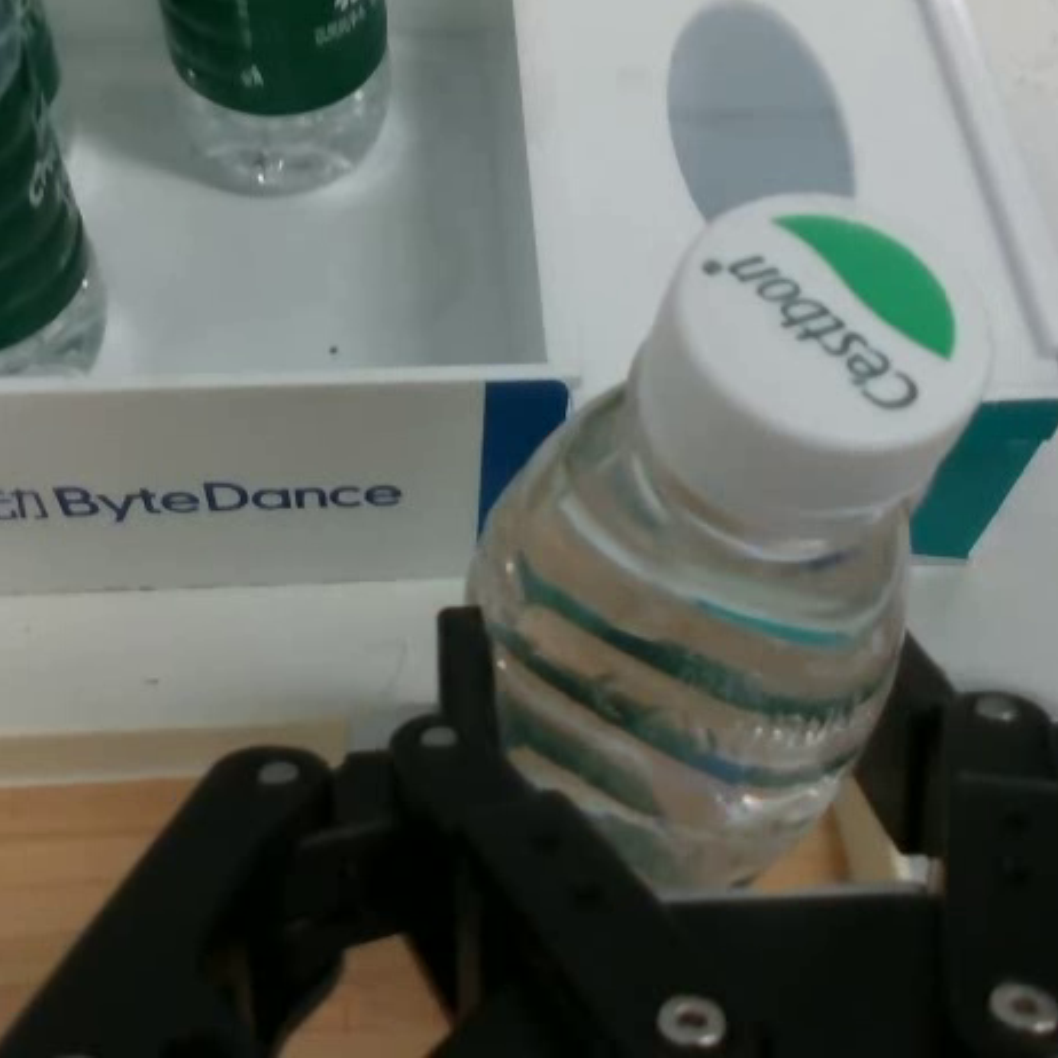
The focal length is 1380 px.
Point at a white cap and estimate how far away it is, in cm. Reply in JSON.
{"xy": [811, 365], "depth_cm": 13.3}
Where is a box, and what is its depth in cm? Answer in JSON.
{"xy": [511, 209], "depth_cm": 33.9}
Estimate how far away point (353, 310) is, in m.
0.377
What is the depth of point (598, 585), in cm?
15.8
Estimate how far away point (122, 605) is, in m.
0.333
